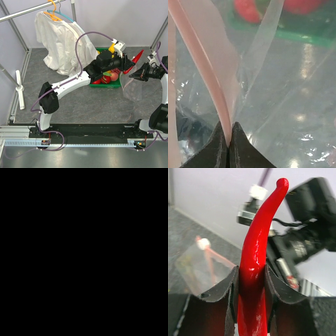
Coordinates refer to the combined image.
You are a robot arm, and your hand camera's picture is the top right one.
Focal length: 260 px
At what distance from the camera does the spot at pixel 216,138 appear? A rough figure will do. 4in.
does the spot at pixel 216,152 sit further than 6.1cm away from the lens Yes.
